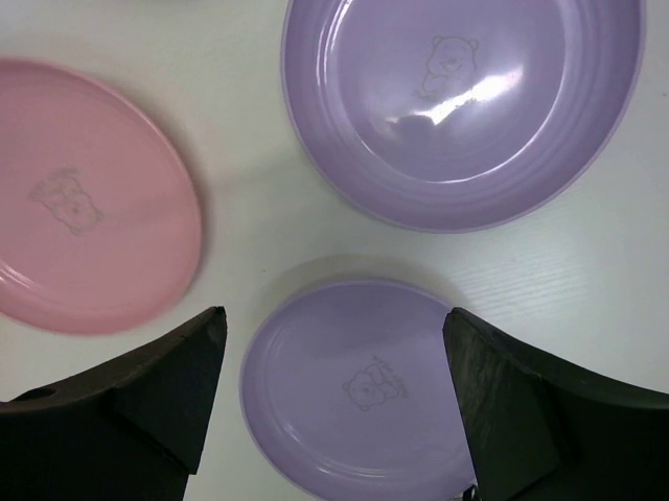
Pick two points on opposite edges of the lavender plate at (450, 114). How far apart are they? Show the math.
Actual size ≈ 19.7 cm
Opposite edges: (292, 116), (621, 116)
Size in pixels = 621 - 292 = 329 px
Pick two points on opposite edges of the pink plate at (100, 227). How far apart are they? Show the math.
Actual size ≈ 19.5 cm
Opposite edges: (100, 84), (100, 332)
Size in pixels = 332 - 84 = 248 px
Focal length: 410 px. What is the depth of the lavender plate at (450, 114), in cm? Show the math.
Distance from the camera = focal length × actual size / size in pixels = 410 × 19.7 / 329 = 24.6 cm
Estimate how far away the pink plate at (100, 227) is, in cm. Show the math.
Distance from the camera = focal length × actual size / size in pixels = 410 × 19.5 / 248 = 32.2 cm
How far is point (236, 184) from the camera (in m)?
0.288
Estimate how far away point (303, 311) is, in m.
0.303
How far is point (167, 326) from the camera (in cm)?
33.1
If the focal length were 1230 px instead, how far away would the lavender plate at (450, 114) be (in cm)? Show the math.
Distance from the camera = focal length × actual size / size in pixels = 1230 × 19.7 / 329 = 73.7 cm
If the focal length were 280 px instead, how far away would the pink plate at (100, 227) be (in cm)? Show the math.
Distance from the camera = focal length × actual size / size in pixels = 280 × 19.5 / 248 = 22.0 cm
